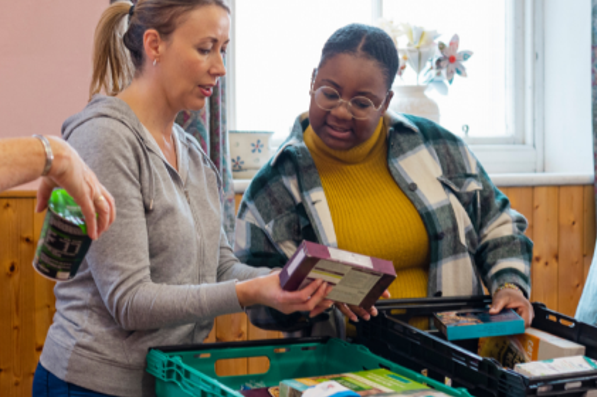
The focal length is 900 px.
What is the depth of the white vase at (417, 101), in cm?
297.3
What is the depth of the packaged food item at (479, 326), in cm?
169.1
